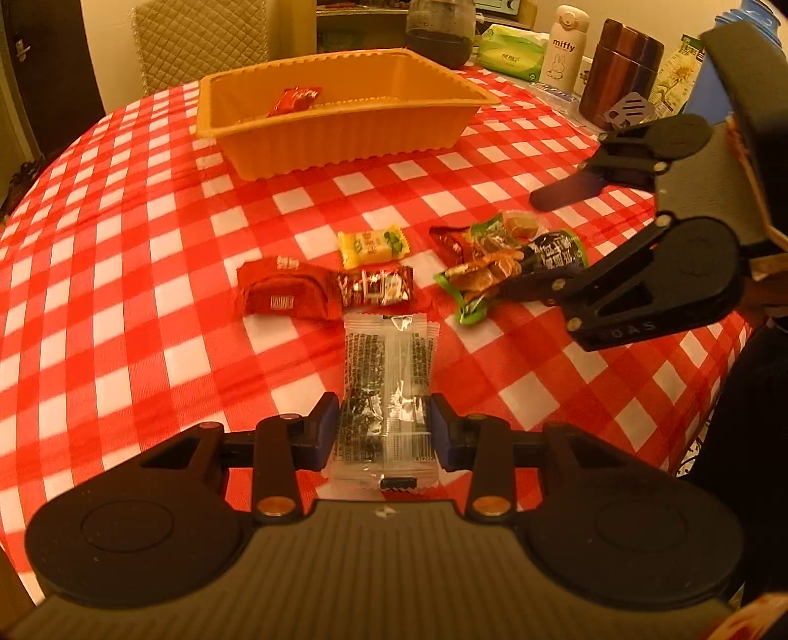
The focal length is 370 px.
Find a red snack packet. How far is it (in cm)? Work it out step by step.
Location: (280, 285)
Edge pixels: (238, 284), (339, 290)
Apparent size = sqrt((339 - 238)^2 + (290 - 284)^2) = 101 px
Physical size: about 5.8 cm
Depth = focal length * physical size / apparent size = 370 * 5.8 / 101 = 21.2 cm
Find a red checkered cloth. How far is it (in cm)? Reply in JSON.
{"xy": [127, 345], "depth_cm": 19.4}
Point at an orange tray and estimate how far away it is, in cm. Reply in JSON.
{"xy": [357, 125], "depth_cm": 27.9}
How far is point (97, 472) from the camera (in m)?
0.143
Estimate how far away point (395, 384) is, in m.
0.153
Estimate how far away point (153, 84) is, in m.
0.806
